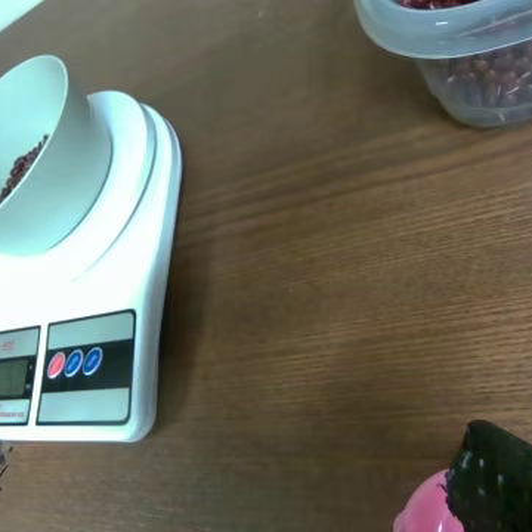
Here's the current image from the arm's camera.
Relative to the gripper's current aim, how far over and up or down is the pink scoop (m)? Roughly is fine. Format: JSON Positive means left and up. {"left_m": -0.06, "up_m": -0.05}
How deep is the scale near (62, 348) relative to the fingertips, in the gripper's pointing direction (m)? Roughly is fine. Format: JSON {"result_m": 0.15}
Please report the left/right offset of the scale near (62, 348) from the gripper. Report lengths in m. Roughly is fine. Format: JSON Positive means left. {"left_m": 0.09}
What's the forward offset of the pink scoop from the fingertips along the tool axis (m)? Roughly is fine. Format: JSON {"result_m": 0.03}
